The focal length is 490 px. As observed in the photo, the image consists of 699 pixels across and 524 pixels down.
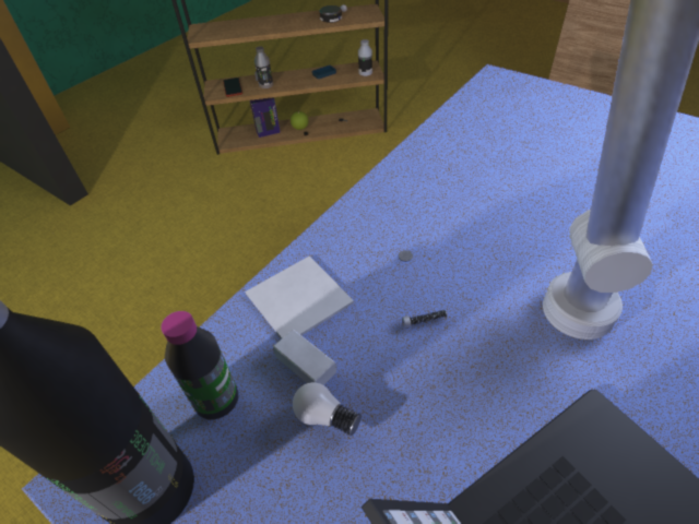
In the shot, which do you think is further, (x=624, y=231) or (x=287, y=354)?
(x=287, y=354)

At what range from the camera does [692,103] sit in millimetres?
2234

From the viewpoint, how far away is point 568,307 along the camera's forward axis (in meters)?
0.598

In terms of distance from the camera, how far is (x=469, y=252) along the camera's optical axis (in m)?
0.715

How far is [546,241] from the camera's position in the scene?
0.722 meters

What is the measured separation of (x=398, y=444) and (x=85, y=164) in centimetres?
209.7

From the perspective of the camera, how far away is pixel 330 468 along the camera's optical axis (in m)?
0.515

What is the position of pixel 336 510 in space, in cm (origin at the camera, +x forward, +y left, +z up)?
(48.7, 1.2, -24.6)

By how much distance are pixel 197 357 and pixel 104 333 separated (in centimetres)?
120.6

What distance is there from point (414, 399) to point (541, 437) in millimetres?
138

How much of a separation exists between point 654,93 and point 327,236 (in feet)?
1.531

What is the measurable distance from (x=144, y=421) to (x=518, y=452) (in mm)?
363

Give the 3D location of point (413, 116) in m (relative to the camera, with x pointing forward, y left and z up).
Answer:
(2.271, -0.295, 0.674)

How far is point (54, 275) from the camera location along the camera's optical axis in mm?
1690

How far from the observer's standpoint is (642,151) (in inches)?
16.72

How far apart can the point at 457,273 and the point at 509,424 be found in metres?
0.222

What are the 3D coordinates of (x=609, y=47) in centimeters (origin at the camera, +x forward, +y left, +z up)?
(162.0, -85.9, 70.8)

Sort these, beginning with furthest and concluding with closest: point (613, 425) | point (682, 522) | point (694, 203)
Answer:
point (694, 203) → point (613, 425) → point (682, 522)

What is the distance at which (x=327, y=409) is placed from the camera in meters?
0.521

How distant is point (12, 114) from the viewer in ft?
5.414

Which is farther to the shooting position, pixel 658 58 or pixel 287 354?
pixel 287 354

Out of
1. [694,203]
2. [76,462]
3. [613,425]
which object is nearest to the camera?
[76,462]

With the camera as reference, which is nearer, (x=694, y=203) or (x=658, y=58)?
(x=658, y=58)
